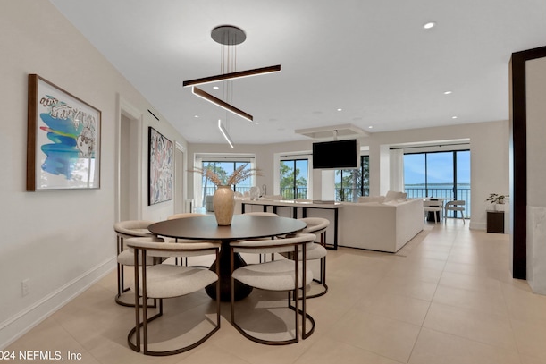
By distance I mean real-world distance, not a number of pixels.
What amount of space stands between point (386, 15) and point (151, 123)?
4329mm

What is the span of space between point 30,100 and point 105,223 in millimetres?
1681

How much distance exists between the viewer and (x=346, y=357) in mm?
1834

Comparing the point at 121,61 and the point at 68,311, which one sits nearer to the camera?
the point at 68,311

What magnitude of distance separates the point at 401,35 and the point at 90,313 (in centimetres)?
398

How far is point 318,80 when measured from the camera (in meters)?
4.22

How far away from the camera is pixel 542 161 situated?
3.12m

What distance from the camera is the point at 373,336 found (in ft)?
6.78

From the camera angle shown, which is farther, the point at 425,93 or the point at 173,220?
the point at 425,93

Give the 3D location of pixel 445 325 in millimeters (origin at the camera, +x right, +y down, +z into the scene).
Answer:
(1368, 1135, 2243)

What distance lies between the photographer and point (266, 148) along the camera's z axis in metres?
10.7

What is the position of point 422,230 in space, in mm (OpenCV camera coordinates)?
(3475, 1124, 6575)

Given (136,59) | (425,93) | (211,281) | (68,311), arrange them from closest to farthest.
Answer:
(211,281)
(68,311)
(136,59)
(425,93)

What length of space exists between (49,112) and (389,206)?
4.45 m

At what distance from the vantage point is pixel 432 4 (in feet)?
8.03

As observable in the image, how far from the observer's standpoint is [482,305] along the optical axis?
8.56 ft

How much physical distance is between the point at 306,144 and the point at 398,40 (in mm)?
6892

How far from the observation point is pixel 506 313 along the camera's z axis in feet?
8.04

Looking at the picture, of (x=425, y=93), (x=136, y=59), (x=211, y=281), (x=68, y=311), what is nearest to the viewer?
(x=211, y=281)

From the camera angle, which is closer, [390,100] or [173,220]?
[173,220]

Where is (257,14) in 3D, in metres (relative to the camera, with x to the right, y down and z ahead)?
(-0.14, -1.52, 2.55)

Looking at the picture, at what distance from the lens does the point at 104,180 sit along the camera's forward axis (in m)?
3.32

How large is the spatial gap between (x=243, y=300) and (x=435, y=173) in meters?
9.12
